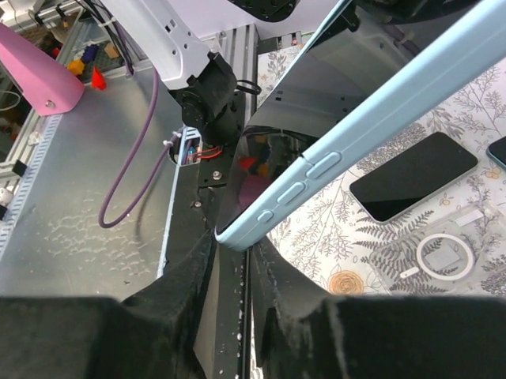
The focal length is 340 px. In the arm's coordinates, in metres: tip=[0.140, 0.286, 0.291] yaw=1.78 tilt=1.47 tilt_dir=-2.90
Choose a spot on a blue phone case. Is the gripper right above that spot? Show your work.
Blue phone case: pixel (503, 23)
Where the gripper would land: (321, 345)
Offset right in the picture ≈ 0.077 m
Offset up in the picture ≈ -0.013 m (measured in the arm's xy plane; from this camera angle, the point appears above the landing spot)
Picture right, in the arm's axes = (cos(yaw), sin(yaw)) = (cos(1.78), sin(1.78)) = (-0.208, 0.978)
Picture up, in the arm's axes = (-sin(yaw), cos(yaw)) = (-0.978, -0.208)
Move = offset right × picture right + offset up × picture up = 0.077 × (-0.208, 0.978) + (-0.013) × (-0.978, -0.208) = (-0.003, 0.078) m
Goal = tip + move = (0.140, 0.286) + (-0.003, 0.078) = (0.137, 0.364) m
Distance to move = √((-0.003)² + 0.078²) = 0.078 m
Lined up (within 0.02 m)? 0.078 ≥ 0.02, so no
